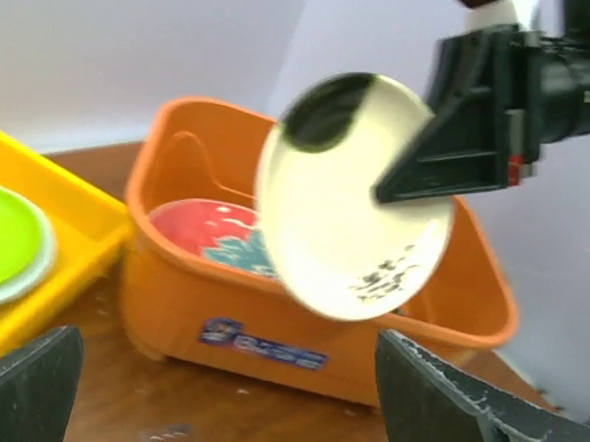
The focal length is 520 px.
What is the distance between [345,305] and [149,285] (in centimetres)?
18.9

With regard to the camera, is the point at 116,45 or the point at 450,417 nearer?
the point at 450,417

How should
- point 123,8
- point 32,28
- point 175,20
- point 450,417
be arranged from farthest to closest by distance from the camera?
point 175,20 > point 123,8 > point 32,28 > point 450,417

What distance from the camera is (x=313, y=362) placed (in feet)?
1.589

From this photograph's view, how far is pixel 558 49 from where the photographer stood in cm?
34.8

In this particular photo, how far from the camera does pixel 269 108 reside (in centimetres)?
100.6

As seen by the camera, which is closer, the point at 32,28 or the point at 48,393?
the point at 48,393

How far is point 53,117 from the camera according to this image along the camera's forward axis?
0.695 metres

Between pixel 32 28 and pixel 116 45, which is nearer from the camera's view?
pixel 32 28

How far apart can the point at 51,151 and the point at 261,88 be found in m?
0.413

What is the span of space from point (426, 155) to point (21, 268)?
1.231 ft

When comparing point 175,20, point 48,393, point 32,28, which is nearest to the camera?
point 48,393

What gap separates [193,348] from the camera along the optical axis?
0.472 meters

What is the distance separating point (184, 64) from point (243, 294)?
1.648ft

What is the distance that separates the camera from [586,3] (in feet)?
1.173

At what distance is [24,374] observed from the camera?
106mm

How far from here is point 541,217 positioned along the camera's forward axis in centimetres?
71.8

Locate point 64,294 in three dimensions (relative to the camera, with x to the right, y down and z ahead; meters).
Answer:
(-0.223, 0.071, 0.483)

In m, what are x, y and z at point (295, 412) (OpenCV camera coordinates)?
(0.000, 0.197, 0.523)

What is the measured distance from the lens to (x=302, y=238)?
1.067ft

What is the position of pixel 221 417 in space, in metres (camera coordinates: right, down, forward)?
(-0.071, 0.189, 0.484)

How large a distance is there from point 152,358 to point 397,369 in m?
0.423

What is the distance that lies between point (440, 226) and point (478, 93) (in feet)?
0.288
